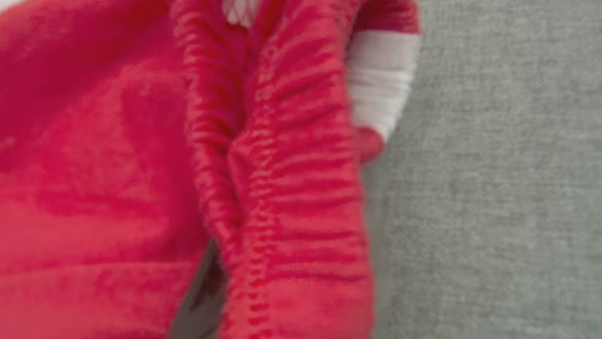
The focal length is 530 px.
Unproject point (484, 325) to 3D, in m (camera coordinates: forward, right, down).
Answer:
(0.087, 0.029, 0.025)

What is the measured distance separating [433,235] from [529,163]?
0.076ft

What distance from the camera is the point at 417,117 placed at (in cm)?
11.3

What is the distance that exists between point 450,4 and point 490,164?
0.156 feet

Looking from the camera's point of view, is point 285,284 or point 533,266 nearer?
point 285,284

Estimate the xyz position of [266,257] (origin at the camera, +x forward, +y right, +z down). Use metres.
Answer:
(0.072, -0.005, 0.012)

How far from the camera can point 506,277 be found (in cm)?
9.1

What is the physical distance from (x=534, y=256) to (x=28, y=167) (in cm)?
9.9

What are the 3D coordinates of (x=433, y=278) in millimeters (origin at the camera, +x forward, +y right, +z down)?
(93, 22, 19)

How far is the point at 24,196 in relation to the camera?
10.6 cm

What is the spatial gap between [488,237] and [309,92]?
4.2 cm

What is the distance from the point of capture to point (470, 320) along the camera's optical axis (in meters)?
0.088

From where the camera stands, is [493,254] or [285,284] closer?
[285,284]

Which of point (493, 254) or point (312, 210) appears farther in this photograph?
point (493, 254)

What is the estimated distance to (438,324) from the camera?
0.289ft

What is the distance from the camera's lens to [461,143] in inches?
4.24

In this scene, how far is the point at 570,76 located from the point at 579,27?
1.5cm

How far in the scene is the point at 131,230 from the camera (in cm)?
9.8

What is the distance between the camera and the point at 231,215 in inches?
3.19

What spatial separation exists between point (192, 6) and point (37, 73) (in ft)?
0.136

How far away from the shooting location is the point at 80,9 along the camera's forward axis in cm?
10.1
